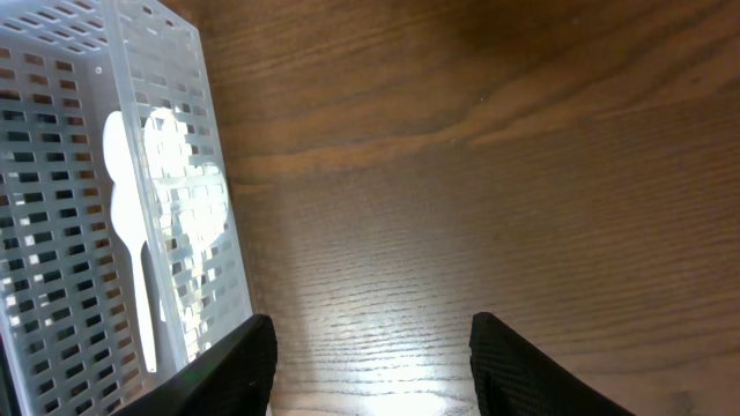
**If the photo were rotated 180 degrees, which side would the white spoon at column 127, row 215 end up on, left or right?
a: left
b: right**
b: right

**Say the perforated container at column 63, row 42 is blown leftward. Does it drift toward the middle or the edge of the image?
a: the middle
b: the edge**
b: the edge

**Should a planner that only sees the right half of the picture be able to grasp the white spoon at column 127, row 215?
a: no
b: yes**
a: no

